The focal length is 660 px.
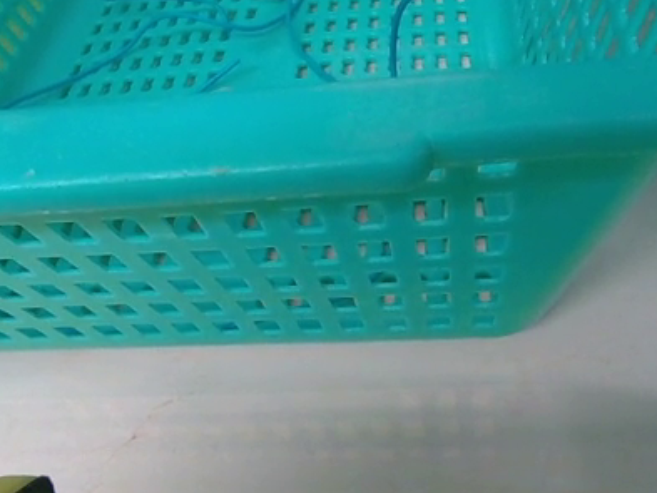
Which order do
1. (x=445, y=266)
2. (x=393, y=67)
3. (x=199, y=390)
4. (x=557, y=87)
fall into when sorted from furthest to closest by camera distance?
1. (x=393, y=67)
2. (x=199, y=390)
3. (x=445, y=266)
4. (x=557, y=87)

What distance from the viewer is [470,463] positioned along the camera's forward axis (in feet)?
0.494

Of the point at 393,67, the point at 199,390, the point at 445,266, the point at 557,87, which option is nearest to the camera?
the point at 557,87

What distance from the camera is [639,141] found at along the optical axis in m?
0.072

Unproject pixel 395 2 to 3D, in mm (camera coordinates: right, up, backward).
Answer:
(28, 103, -280)

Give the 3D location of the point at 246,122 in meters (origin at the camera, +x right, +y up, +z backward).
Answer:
(-0.009, 0.014, -0.079)

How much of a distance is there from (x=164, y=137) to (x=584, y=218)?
6.8 cm

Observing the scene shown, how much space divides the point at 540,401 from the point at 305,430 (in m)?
0.059

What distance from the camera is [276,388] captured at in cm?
17.4

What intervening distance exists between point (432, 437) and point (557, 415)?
0.101ft

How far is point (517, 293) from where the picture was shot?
0.139m

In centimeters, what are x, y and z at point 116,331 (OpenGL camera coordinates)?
(-5.5, -2.2, -17.5)

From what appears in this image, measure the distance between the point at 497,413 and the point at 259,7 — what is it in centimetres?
21.1

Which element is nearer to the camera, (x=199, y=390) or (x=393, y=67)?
(x=199, y=390)

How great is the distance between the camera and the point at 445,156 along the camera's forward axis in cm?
7.5

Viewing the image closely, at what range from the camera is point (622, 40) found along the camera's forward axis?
0.141 metres

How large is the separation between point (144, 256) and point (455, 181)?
0.065 m

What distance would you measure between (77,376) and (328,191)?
5.45 inches

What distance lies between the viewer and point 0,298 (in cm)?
15.1

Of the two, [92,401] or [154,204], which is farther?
[92,401]

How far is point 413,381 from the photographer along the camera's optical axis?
0.549ft

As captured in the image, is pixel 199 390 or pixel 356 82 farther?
pixel 199 390

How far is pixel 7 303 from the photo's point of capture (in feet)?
0.505
